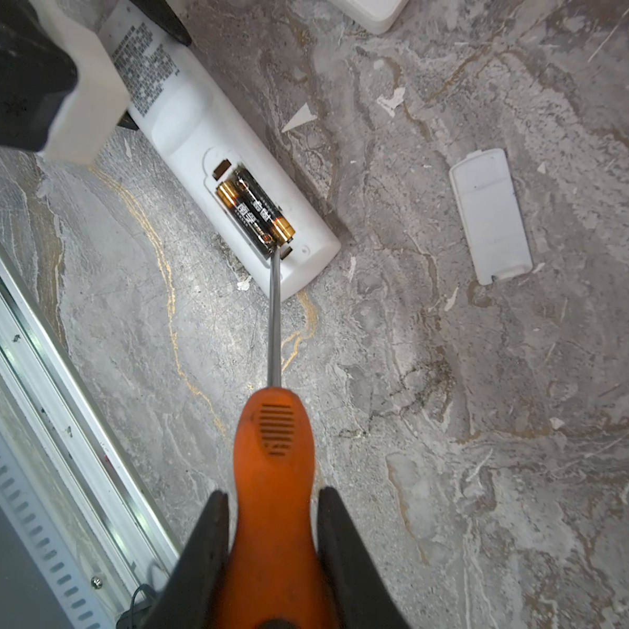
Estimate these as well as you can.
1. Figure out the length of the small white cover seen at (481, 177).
6.1 centimeters
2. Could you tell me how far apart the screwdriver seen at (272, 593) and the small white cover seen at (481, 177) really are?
18.9 centimeters
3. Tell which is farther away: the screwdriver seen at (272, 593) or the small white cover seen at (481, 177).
the small white cover
